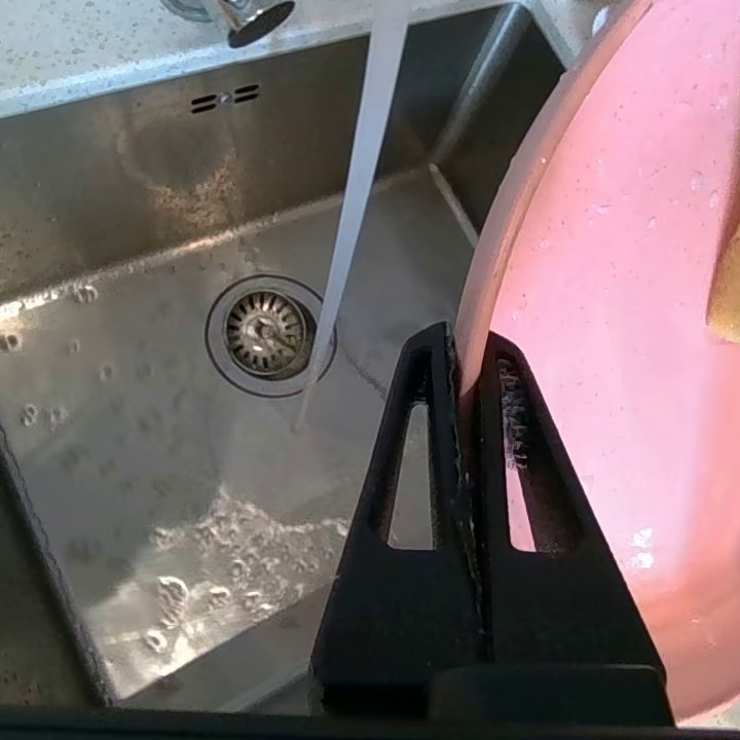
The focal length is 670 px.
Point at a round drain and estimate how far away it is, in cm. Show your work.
Location: (260, 327)
Opposite edges: (251, 393), (270, 276)
Apparent size = √((270 - 251)² + (393 - 276)²) = 119 px
True size ≈ 11.6 cm
Distance from the camera = focal length × true size / apparent size = 670 × 11.6 / 119 = 65.3 cm
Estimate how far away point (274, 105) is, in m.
0.506
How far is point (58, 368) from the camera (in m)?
0.560
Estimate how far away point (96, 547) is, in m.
0.518
